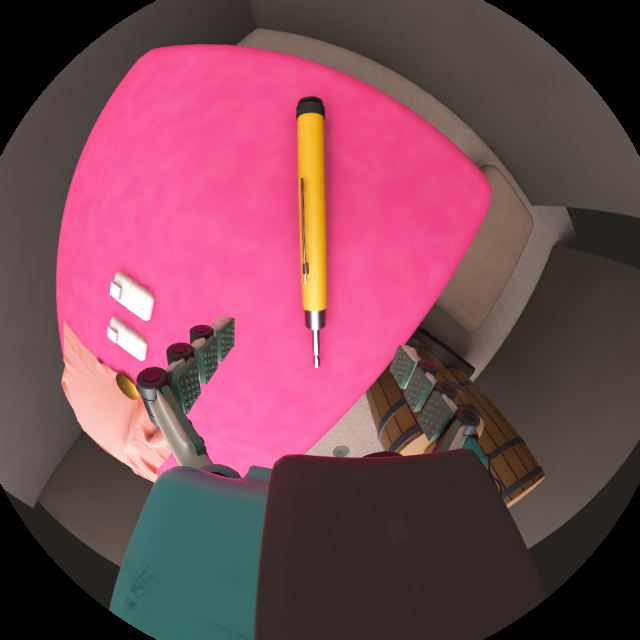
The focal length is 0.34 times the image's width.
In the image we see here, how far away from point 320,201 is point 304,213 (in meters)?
0.03

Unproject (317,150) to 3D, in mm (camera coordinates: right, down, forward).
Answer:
(-3, -215, 216)

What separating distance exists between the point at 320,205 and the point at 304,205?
2.0cm

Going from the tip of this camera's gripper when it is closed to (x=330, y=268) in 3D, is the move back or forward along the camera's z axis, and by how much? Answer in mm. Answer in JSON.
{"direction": "forward", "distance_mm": 159}

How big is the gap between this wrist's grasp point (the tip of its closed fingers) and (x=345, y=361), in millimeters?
229

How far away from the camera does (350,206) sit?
27.5 centimetres

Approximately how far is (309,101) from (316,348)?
0.37 m

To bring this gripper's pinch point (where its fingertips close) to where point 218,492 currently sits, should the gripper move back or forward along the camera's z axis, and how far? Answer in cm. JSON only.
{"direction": "back", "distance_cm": 12.0}

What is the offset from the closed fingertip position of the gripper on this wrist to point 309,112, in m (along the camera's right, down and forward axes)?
(-0.011, -0.286, 0.040)

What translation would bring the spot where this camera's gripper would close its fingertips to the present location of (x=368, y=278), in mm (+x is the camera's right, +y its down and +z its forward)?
(75, -80, 166)

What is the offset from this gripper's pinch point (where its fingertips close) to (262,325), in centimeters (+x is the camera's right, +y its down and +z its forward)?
(-8.9, -0.9, 18.8)

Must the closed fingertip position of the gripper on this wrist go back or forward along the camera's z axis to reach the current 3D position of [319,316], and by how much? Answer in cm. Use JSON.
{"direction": "forward", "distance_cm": 16.0}

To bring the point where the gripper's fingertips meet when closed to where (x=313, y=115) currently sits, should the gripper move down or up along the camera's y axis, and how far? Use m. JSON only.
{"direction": "up", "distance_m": 0.283}

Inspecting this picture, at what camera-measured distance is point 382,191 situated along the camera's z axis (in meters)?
0.27

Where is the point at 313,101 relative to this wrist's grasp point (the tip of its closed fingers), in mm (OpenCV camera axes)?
(-6, -305, 32)

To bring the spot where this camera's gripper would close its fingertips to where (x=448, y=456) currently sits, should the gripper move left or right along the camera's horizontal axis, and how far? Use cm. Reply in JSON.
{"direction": "right", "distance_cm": 2.0}

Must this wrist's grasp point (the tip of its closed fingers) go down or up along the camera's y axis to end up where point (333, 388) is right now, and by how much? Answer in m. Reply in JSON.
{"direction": "down", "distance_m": 0.109}

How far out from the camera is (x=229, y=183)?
0.25 metres

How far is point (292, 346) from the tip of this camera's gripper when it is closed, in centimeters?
21.0

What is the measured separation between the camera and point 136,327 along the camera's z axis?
33.0 cm
